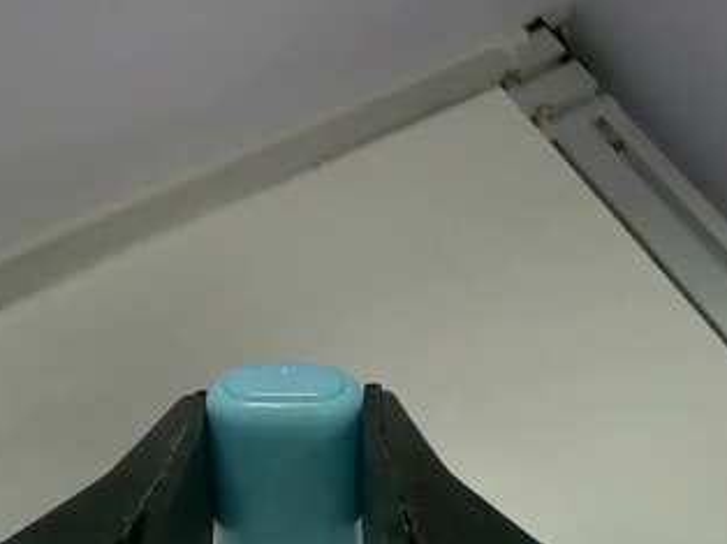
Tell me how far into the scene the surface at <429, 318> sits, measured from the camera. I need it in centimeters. 40.5
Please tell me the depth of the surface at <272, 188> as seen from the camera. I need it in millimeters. 452
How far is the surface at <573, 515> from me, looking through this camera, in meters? 0.353
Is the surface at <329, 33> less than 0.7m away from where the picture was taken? Yes.
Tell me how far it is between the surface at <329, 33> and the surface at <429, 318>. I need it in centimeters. 15.0
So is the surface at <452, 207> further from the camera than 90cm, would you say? No.
